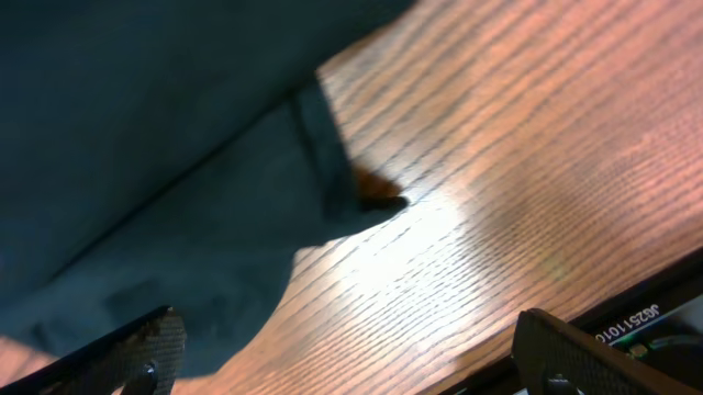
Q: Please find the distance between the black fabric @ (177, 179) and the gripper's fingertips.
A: 0.134 meters
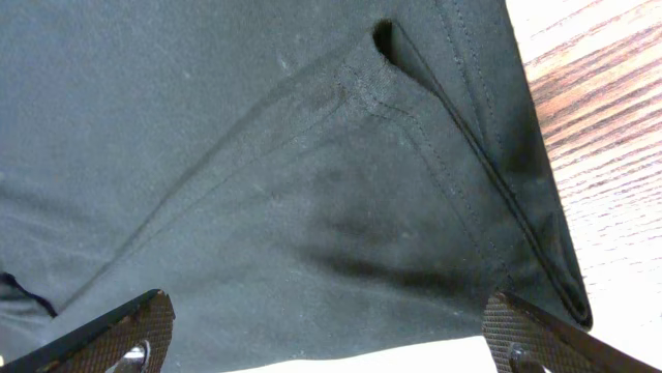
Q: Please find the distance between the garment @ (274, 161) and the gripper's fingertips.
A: 0.093 meters
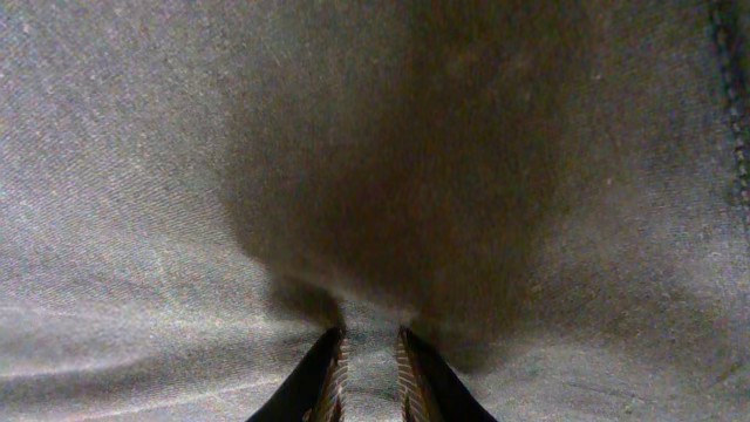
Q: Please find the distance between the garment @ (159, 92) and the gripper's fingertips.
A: 0.073 meters
